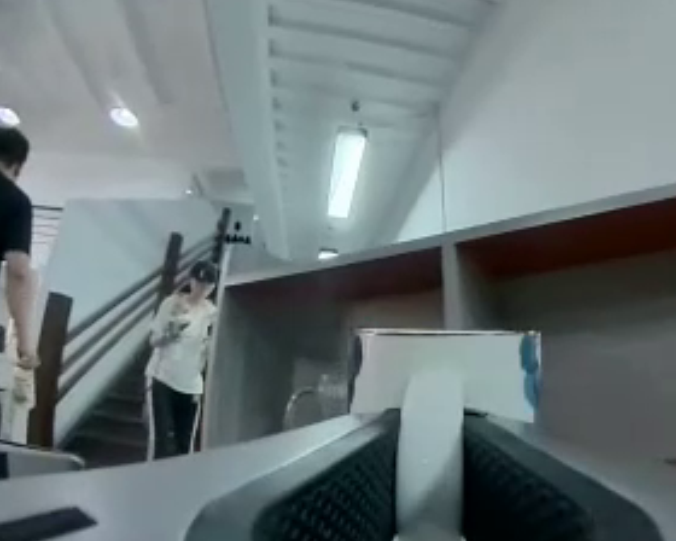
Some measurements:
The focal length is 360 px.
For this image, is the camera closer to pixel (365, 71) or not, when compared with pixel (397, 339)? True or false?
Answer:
False
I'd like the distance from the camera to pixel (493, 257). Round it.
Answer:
Approximately 31 centimeters
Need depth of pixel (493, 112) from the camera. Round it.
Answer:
Approximately 139 centimeters
